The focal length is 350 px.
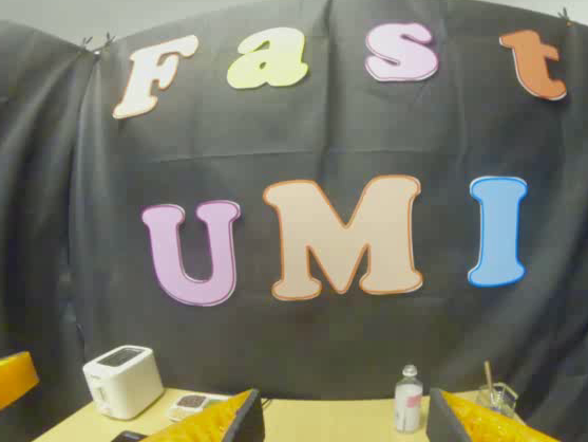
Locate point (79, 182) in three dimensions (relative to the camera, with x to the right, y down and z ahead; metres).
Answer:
(-0.643, -0.147, 0.859)

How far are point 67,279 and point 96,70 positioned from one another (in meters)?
0.75

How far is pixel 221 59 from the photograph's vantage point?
867mm

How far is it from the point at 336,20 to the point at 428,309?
0.94m

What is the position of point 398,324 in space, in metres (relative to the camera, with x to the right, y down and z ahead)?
(0.253, 0.286, 0.762)

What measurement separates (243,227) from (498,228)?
637mm

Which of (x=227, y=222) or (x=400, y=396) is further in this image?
(x=227, y=222)

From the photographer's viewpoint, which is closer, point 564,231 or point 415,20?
point 564,231

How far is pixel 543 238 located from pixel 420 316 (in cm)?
41.7

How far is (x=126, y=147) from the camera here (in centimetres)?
86.5

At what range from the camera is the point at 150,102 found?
2.920 feet

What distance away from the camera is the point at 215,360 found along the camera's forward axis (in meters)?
0.82

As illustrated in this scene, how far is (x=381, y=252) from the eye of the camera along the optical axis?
768 mm

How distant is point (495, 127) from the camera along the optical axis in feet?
2.43

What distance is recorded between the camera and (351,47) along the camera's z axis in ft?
2.65

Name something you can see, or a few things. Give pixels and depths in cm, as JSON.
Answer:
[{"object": "table", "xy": [347, 427], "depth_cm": 64.2}]

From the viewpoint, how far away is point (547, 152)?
2.357 ft

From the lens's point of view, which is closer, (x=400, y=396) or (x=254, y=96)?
(x=400, y=396)
